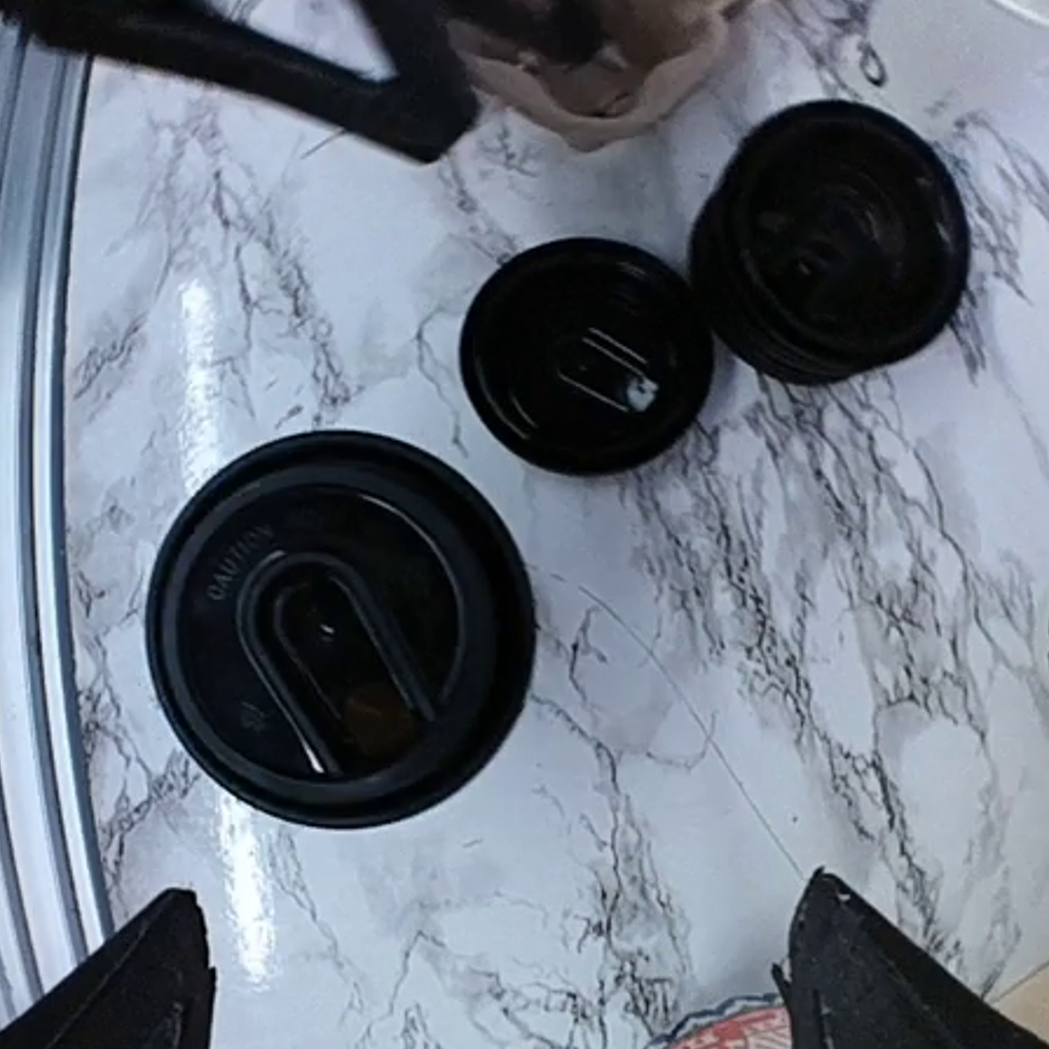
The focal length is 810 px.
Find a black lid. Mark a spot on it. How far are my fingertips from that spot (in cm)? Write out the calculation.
Where the fingertips would meet: at (502, 937), depth ~ 9.4 cm
Black lid: at (343, 602), depth ~ 16.4 cm
Forward = object depth - fingertip depth = 16.4 - 9.4 = 7.0 cm
Right of the fingertips ~ -3.2 cm
Down from the fingertips ~ -3.6 cm
Distance = sqrt(forward**2 + right**2 + down**2) = sqrt(7.0**2 + (-3.2)**2 + (-3.6)**2) = 8.5 cm
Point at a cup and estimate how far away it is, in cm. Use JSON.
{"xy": [951, 43], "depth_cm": 24.1}
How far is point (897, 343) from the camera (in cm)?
23.3
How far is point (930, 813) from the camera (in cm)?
27.8
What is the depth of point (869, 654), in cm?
28.6
